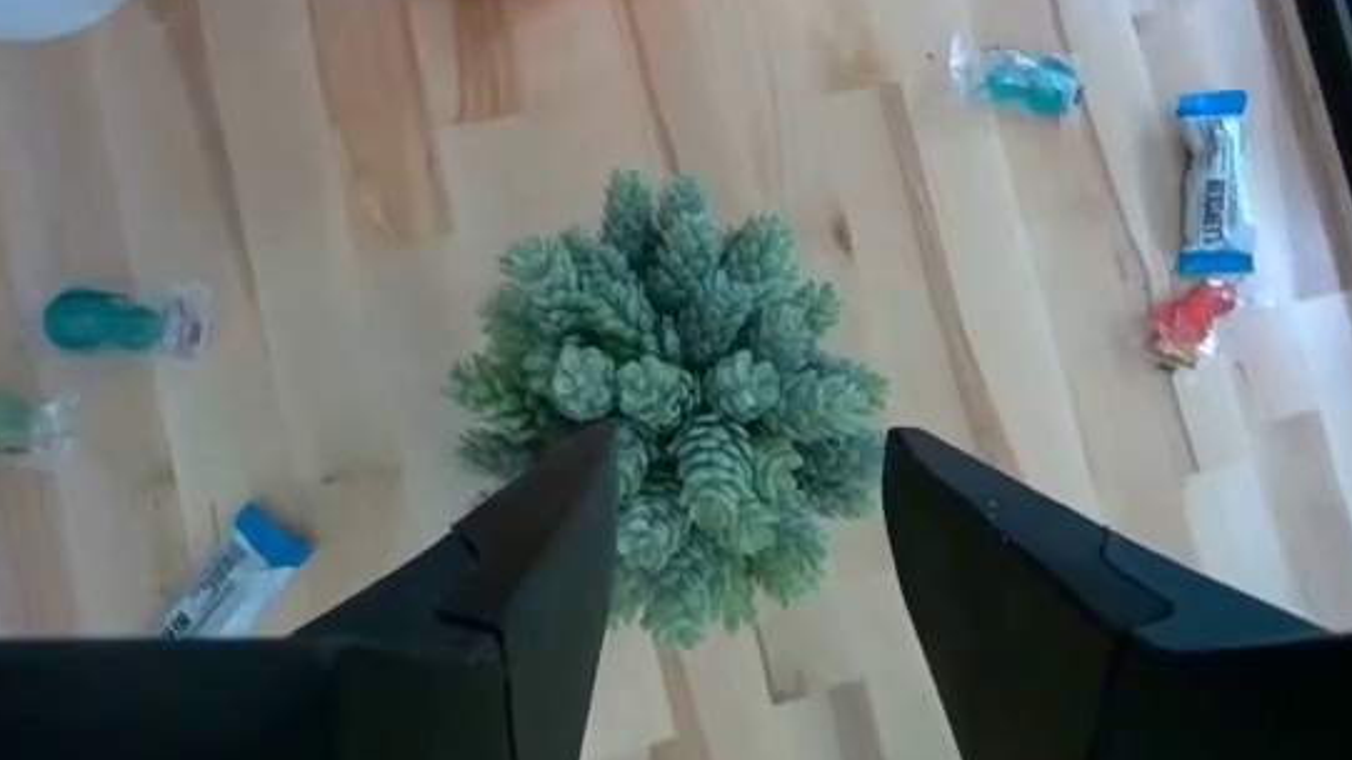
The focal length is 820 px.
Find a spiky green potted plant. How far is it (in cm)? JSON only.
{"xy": [658, 323], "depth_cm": 24.7}
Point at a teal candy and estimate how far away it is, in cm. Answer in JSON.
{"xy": [96, 318], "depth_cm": 32.7}
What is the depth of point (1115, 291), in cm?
39.7
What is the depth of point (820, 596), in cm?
36.5
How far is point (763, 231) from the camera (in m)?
0.264
